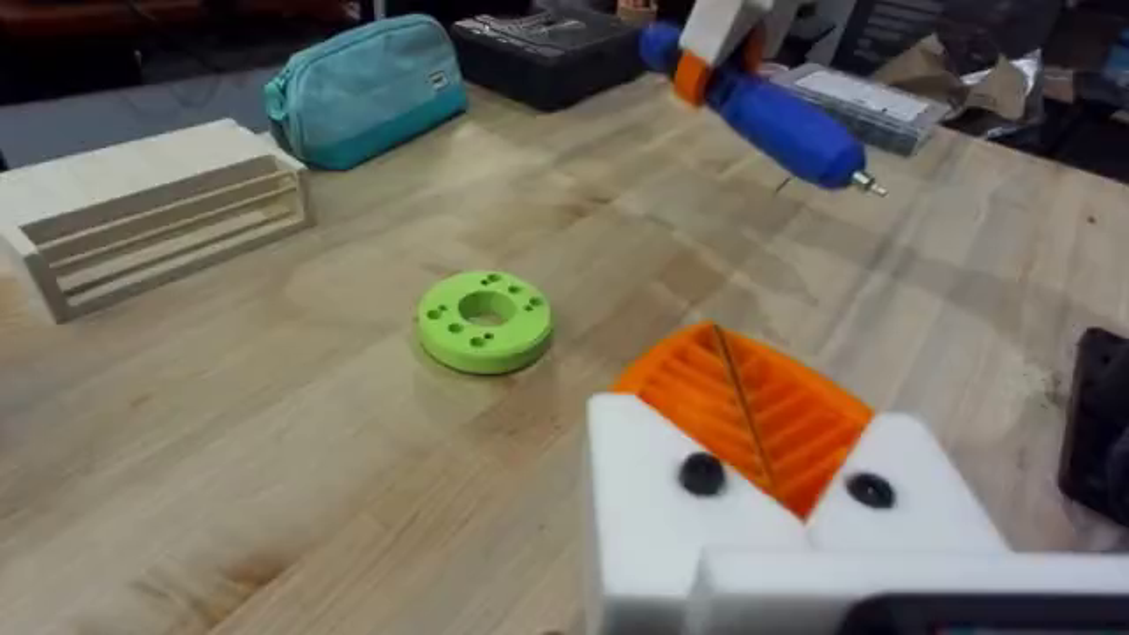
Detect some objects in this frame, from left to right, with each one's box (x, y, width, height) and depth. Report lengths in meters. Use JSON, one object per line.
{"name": "wooden rack", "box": [0, 120, 314, 203], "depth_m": 0.410}
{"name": "teal pencil case", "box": [265, 14, 202, 155], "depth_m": 0.572}
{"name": "green round disc", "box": [416, 272, 136, 102], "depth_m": 0.436}
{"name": "black case", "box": [452, 9, 190, 102], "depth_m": 0.711}
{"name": "clear plastic box", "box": [771, 64, 180, 91], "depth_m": 0.753}
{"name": "black plastic part", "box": [845, 473, 51, 37], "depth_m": 0.089}
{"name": "brown cardboard piece", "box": [871, 35, 156, 87], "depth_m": 1.348}
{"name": "black plastic part", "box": [1058, 328, 71, 198], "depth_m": 0.371}

